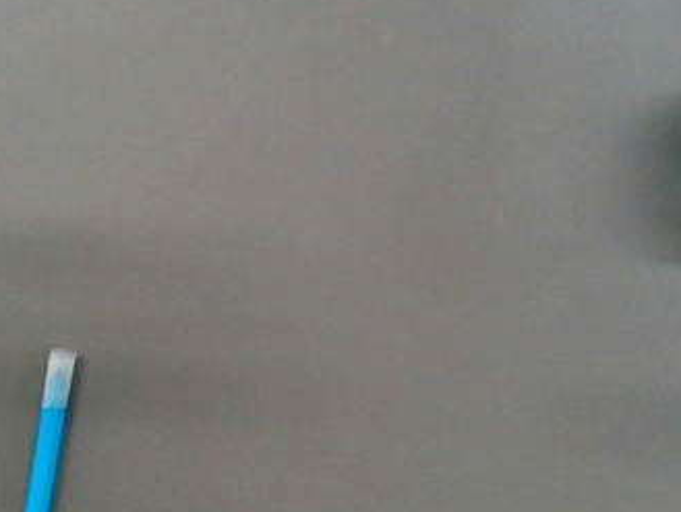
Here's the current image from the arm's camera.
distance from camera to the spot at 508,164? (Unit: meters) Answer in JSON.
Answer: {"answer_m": 0.446}
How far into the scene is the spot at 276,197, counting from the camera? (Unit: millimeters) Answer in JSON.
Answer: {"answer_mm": 452}
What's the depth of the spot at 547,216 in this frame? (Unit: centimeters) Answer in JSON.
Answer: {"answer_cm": 45.3}
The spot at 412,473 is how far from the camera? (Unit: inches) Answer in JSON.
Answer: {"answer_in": 19.4}
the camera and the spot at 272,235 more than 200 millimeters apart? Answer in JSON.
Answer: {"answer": true}
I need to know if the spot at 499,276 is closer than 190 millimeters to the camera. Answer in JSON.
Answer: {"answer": false}
